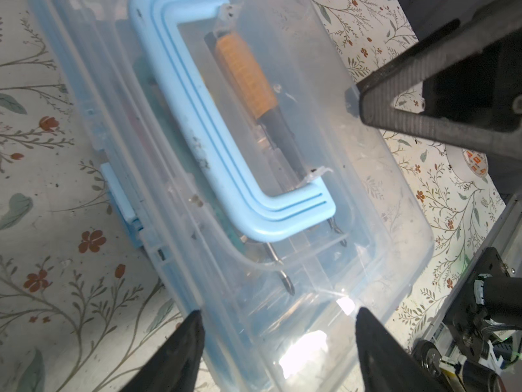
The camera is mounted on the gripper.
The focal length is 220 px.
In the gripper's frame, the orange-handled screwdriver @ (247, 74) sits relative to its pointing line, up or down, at 9 centimetres up.
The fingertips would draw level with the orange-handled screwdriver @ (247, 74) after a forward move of 7 centimetres.
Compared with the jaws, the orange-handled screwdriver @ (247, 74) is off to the left.
